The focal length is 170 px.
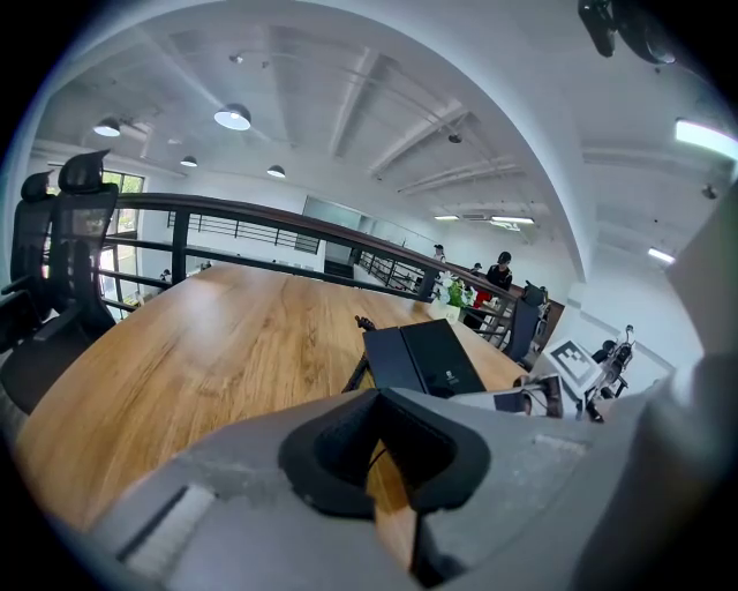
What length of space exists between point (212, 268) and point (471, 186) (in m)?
5.30

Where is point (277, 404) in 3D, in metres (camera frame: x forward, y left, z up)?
(0.174, 0.111, -0.129)

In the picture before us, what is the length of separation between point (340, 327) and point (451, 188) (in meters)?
5.50

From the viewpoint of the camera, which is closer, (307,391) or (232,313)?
(307,391)

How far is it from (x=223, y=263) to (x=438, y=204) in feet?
21.43

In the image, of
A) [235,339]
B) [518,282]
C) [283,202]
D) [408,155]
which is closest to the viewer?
[235,339]

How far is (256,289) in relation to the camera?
1.430 feet

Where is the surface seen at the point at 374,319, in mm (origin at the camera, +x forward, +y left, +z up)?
(503, -11, -66)

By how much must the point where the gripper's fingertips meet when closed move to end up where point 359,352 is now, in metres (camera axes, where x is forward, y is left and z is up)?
(0.221, 0.030, -0.056)

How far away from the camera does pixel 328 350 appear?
0.31 m

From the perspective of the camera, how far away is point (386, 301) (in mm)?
707

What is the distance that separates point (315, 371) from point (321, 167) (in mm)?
6283

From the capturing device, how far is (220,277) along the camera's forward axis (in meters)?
0.42

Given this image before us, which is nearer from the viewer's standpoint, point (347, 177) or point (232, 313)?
point (232, 313)

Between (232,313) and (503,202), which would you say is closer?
(232,313)

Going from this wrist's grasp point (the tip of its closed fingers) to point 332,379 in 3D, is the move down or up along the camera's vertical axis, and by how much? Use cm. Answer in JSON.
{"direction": "down", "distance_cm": 7.1}

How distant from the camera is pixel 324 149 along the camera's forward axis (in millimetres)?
4265

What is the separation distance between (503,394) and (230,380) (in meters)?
0.31

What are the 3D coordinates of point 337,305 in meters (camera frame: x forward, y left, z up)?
(0.516, 0.099, -0.026)

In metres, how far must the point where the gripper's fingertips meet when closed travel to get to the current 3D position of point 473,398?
0.10

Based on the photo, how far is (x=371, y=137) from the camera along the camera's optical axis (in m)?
3.41

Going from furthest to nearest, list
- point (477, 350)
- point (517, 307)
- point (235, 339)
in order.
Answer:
point (517, 307) > point (477, 350) > point (235, 339)

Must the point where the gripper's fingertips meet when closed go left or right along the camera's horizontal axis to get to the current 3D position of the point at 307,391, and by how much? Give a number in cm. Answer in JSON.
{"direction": "left", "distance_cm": 9.2}

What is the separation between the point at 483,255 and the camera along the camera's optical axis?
189.12 inches

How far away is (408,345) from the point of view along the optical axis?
21.8cm

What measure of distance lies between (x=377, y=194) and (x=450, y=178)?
2.56 meters

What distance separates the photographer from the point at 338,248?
569.1 centimetres
